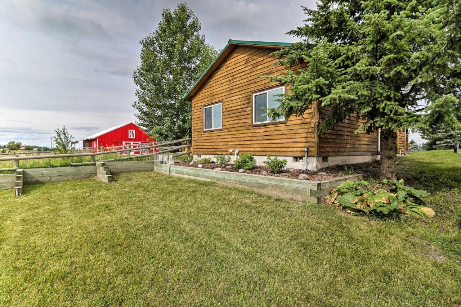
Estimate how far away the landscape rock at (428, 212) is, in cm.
338.9
